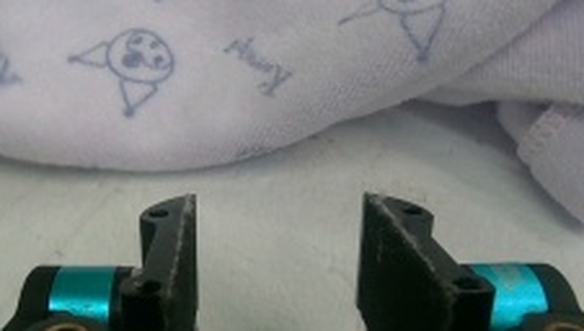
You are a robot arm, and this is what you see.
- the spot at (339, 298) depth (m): 0.14
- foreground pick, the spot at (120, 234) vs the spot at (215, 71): spot at (120, 234)
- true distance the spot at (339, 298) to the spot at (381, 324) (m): 0.05
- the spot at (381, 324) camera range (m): 0.09
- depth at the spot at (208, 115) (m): 0.16
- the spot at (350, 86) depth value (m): 0.16
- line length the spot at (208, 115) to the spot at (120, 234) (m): 0.04
